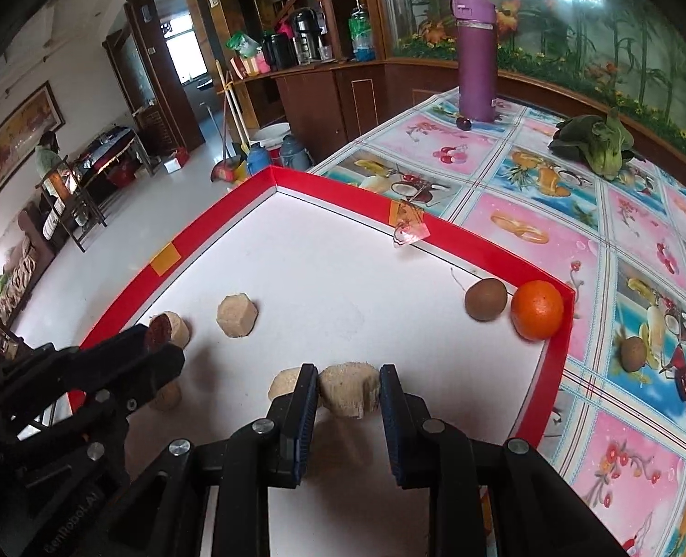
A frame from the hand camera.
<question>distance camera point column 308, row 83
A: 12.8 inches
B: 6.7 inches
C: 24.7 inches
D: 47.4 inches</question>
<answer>D</answer>
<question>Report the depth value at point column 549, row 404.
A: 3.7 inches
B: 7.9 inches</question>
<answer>A</answer>
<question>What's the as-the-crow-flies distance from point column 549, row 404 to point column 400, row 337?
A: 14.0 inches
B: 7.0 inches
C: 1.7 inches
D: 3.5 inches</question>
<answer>D</answer>
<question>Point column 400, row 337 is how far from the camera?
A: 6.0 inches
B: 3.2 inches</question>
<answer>A</answer>
